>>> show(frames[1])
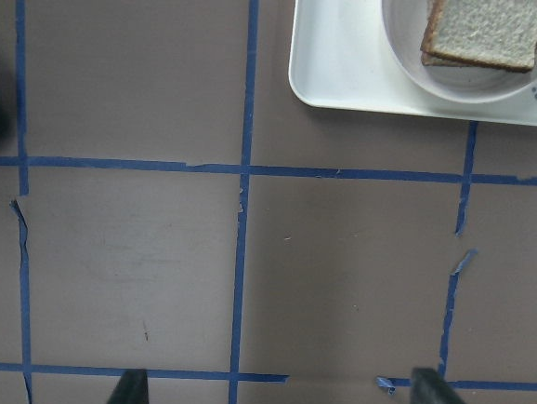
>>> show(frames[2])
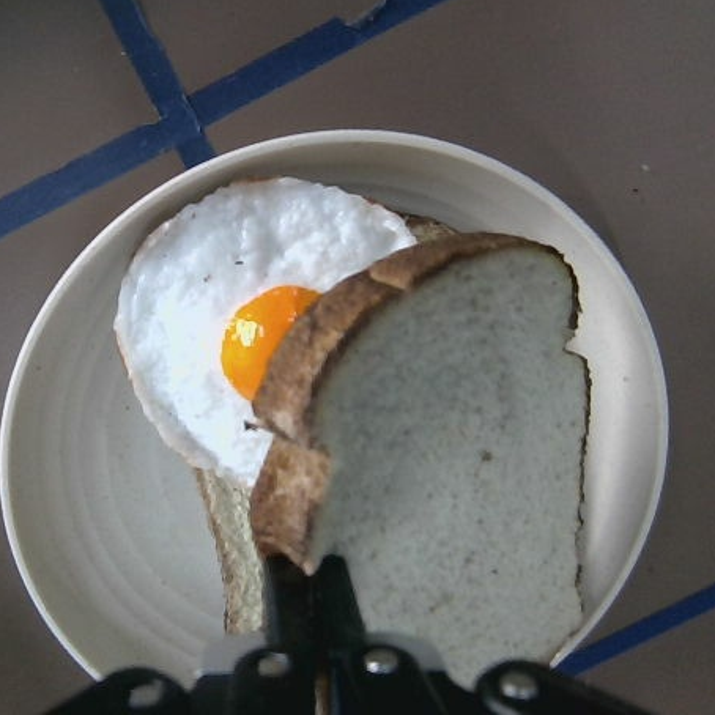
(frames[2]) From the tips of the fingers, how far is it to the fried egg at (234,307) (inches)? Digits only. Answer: 3.1
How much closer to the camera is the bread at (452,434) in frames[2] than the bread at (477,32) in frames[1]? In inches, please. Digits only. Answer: 10.0
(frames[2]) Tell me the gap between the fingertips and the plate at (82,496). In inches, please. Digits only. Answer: 3.8
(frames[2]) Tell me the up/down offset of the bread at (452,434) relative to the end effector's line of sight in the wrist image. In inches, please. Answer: up by 1.5
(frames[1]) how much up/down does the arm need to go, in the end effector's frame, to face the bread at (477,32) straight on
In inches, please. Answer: up by 8.4
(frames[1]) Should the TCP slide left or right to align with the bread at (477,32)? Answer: right
